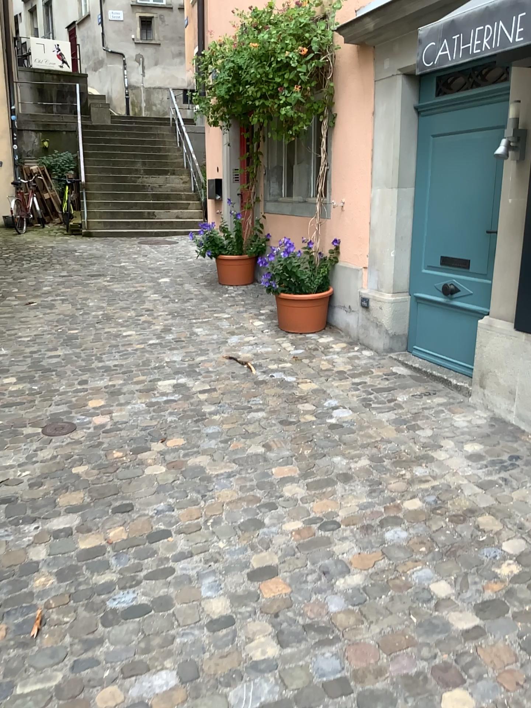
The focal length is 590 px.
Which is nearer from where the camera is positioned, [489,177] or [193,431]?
[193,431]

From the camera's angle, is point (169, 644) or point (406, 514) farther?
point (406, 514)

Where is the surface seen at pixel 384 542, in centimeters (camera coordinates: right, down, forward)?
(50, 81, 244)

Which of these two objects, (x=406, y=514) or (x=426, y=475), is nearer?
(x=406, y=514)

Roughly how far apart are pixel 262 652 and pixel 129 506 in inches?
40.6

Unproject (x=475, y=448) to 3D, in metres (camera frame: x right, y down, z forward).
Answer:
(1.14, 0.55, 3.18)

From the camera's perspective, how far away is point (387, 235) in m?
4.58

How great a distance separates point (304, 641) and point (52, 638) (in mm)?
840

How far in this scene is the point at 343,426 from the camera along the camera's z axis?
11.3 ft

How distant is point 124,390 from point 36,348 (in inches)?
47.2

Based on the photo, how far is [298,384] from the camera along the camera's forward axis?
13.3 ft

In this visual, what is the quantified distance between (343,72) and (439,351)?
2477 millimetres

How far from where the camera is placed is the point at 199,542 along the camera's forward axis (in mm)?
2461

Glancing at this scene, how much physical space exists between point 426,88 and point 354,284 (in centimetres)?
157

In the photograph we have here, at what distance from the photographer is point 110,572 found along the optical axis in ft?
7.50

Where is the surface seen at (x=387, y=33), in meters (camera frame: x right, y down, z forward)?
(0.87, -2.22, 4.19)

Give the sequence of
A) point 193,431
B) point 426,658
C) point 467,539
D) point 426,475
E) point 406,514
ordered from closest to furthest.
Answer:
point 426,658
point 467,539
point 406,514
point 426,475
point 193,431

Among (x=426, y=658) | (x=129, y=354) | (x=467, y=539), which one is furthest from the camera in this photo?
(x=129, y=354)

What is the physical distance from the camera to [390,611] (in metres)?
2.07

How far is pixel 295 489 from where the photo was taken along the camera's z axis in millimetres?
2828

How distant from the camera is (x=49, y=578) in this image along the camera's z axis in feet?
7.40

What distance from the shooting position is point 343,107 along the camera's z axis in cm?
493

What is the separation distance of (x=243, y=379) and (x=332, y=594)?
7.07 feet
